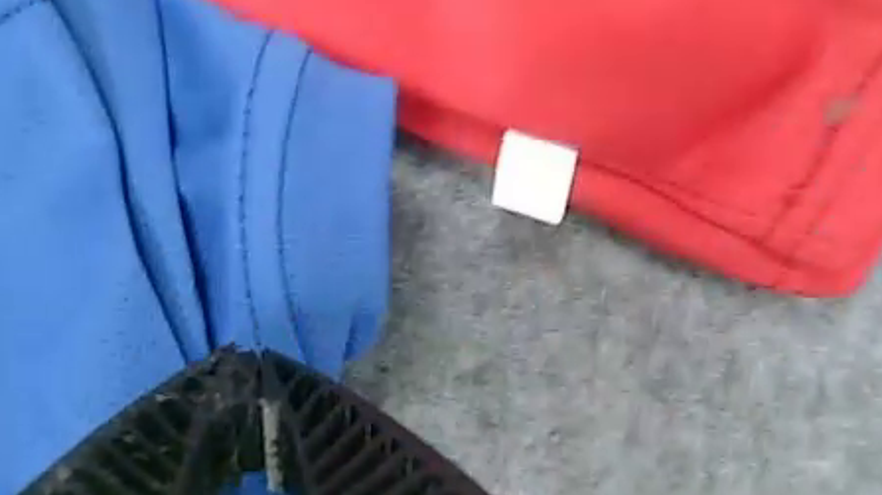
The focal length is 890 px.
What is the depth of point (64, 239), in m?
0.14
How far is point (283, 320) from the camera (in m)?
0.15
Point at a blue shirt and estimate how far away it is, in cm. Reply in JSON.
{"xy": [10, 178], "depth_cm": 14.3}
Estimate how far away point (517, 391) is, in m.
0.19
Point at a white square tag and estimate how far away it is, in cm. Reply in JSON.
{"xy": [533, 182], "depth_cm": 17.1}
